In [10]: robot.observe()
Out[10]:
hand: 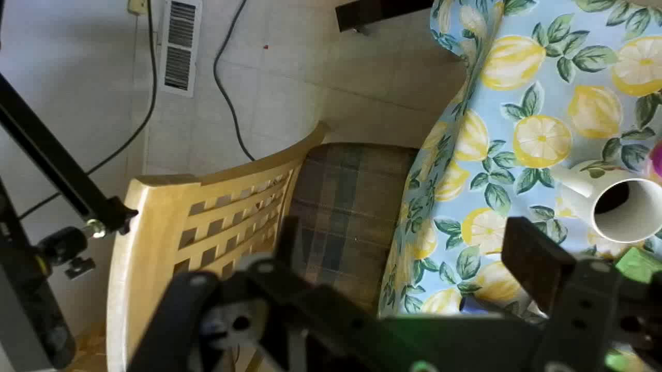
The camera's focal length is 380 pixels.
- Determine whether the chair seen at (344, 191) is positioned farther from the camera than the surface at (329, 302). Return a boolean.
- True
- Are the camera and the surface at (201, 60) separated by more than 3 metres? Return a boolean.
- False
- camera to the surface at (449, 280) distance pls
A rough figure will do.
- 0.62 metres.
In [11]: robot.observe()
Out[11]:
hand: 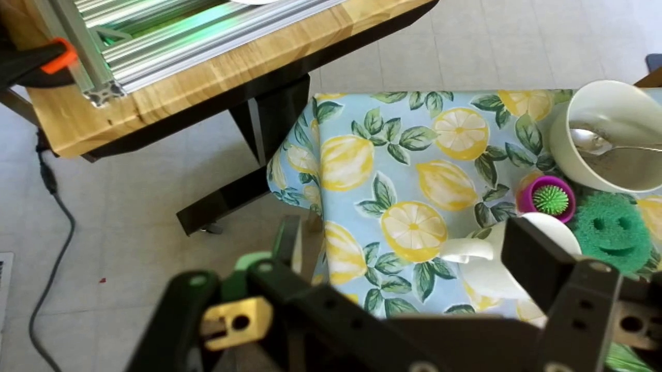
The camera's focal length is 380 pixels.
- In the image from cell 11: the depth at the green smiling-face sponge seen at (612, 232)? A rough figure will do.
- 0.45 metres.
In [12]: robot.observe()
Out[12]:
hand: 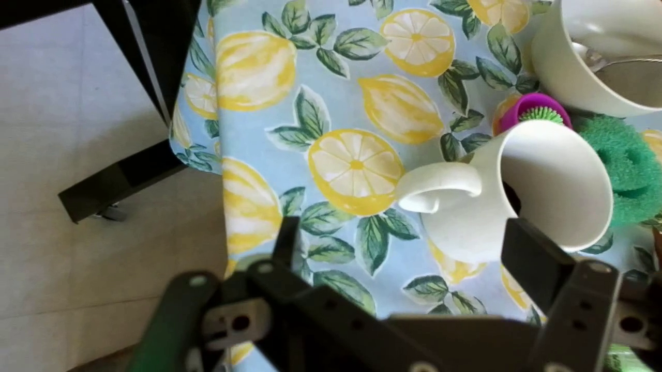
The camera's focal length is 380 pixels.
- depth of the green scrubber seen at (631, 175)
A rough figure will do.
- 0.33 metres.
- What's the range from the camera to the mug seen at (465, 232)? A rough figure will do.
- 0.26 metres.
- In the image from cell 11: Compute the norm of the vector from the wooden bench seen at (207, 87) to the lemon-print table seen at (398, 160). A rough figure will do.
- 0.26 metres.
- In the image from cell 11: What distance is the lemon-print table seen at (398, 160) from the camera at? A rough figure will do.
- 0.48 metres.
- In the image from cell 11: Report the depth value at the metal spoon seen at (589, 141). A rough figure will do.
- 0.49 metres.
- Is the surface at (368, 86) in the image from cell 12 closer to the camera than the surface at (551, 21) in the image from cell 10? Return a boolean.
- True
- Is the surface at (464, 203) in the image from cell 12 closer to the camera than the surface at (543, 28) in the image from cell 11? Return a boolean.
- True
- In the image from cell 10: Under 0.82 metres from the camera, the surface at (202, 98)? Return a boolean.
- False
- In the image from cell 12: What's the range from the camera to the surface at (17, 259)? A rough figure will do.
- 0.86 metres.
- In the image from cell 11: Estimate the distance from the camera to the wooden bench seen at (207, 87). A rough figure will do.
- 0.47 metres.
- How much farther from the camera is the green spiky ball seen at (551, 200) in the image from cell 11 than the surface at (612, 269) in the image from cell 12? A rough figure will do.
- 0.34 metres.
